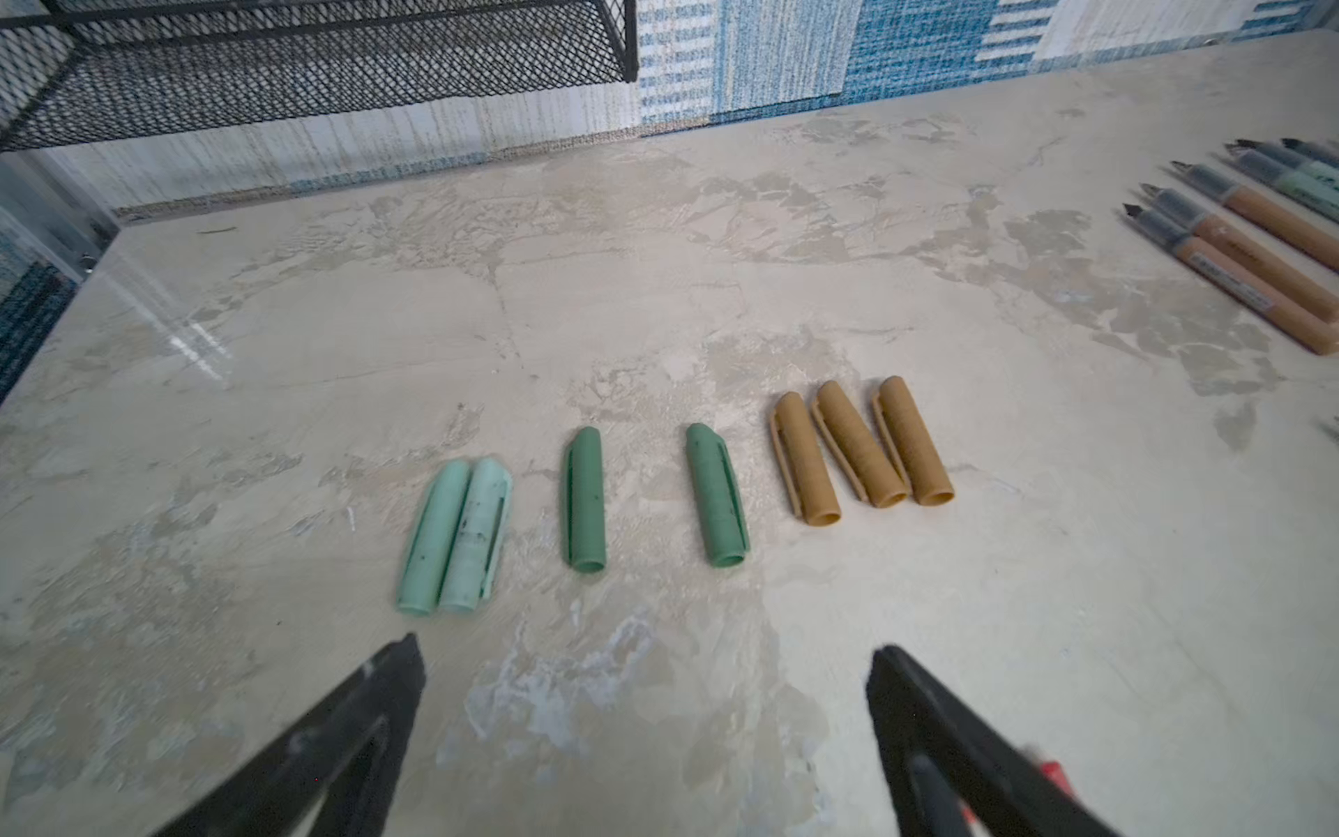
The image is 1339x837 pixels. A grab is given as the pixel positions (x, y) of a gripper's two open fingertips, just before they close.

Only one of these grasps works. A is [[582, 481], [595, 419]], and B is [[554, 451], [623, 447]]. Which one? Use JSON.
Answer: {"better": "B", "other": "finger_hits_object"}

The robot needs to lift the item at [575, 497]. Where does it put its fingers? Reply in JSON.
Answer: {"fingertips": [[543, 504], [631, 494]]}

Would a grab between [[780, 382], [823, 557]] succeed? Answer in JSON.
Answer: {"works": true}

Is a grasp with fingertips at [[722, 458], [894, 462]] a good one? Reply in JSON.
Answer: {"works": false, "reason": "blocked"}

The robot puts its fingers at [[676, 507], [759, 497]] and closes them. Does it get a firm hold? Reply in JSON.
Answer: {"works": true}

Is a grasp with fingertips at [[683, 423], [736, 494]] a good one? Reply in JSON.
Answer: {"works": false, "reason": "finger_hits_object"}

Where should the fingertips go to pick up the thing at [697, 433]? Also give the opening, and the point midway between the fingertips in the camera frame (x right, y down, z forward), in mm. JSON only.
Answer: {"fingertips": [[669, 502], [762, 488]], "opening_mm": 40, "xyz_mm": [31, 36, 198]}

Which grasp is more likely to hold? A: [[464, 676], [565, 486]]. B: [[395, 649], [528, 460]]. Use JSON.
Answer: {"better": "B", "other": "slips"}

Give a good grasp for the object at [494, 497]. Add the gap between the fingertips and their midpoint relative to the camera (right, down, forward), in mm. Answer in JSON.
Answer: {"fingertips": [[442, 644], [480, 454]], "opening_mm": 75, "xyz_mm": [-73, 51, 191]}

